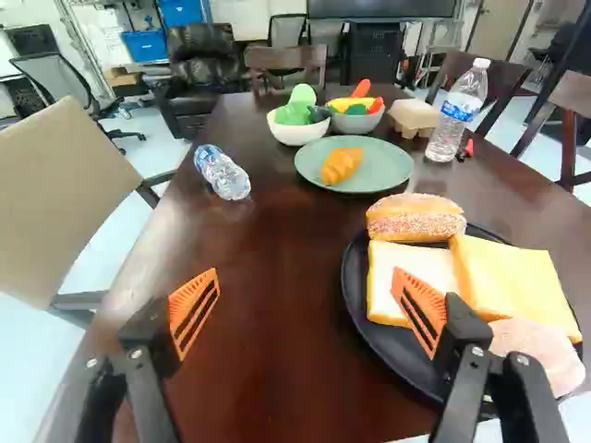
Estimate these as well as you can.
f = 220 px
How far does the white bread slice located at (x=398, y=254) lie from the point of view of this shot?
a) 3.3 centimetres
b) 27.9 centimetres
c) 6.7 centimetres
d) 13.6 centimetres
b) 27.9 centimetres
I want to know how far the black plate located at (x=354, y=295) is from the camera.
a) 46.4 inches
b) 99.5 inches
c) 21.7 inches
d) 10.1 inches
d) 10.1 inches
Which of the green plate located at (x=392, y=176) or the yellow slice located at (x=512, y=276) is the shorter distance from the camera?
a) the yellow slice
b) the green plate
a) the yellow slice
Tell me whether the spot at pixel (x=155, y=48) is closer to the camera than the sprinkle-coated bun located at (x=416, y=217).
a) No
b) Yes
a) No
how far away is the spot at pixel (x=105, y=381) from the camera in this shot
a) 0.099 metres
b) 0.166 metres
a) 0.099 metres
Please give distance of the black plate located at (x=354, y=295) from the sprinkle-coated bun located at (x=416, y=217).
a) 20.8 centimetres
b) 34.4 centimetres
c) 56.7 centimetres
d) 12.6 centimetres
d) 12.6 centimetres
